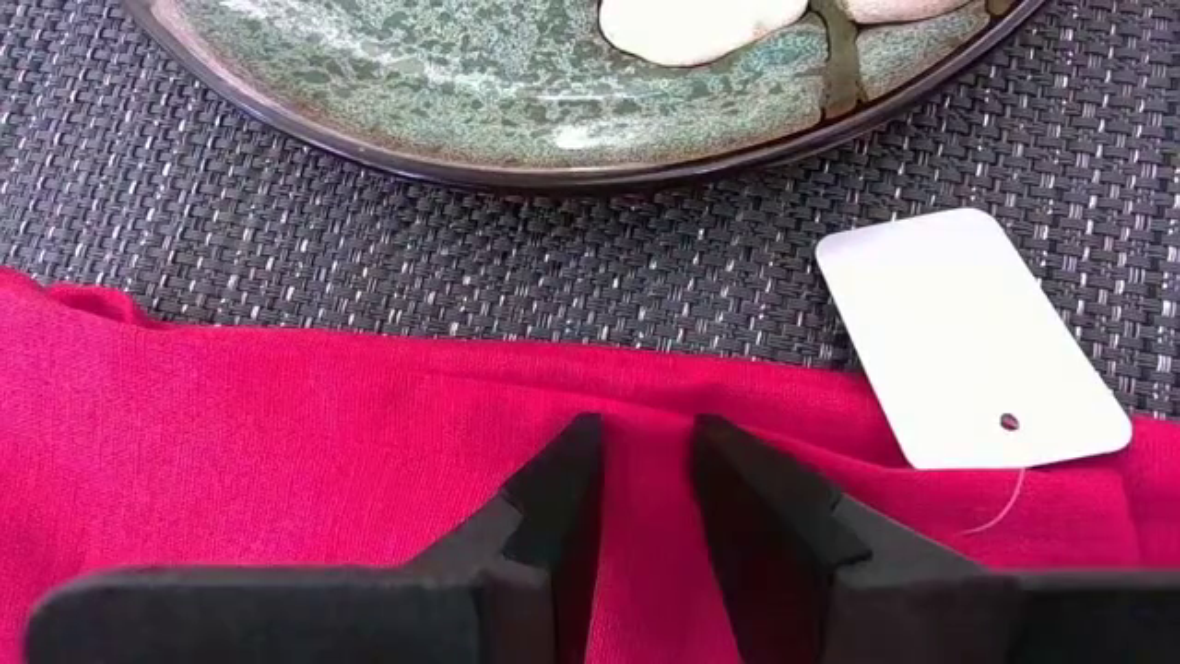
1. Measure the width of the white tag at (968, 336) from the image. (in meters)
roughly 0.036 m
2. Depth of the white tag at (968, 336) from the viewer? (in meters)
Approximately 0.105 m.
